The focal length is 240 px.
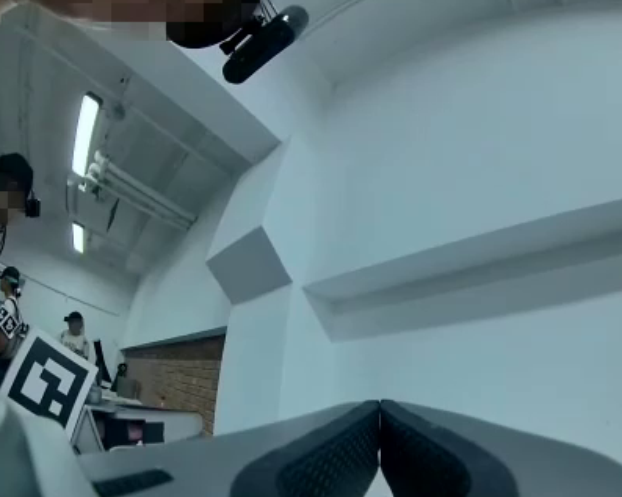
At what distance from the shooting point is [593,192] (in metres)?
0.261

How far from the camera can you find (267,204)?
0.778 m

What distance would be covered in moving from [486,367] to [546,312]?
0.195m

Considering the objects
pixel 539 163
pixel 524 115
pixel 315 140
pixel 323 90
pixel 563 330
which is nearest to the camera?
pixel 563 330

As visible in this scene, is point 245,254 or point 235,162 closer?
point 245,254

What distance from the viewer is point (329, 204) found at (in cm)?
86.0

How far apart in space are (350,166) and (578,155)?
2.391 feet

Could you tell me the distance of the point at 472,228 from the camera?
17.06 inches

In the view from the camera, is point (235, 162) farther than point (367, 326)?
Yes

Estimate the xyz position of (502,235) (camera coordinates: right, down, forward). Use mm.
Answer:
(400, -43, 400)

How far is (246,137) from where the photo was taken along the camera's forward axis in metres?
1.053

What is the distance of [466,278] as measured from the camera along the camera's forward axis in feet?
1.747

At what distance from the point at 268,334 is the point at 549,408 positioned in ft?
2.514

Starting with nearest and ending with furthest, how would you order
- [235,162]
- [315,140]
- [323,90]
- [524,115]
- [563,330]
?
[563,330] → [524,115] → [315,140] → [323,90] → [235,162]

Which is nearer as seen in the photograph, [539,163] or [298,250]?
[539,163]

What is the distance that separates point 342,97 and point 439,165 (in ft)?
3.540

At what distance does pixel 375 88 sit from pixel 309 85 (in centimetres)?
41.0

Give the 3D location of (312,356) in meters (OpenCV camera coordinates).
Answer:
(-0.007, 0.323, 0.676)

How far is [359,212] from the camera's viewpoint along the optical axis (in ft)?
2.371

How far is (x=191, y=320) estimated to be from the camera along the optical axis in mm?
1449

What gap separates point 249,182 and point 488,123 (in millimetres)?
914

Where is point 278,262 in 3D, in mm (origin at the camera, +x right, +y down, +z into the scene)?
(-102, 42, 750)

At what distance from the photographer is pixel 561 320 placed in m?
0.311
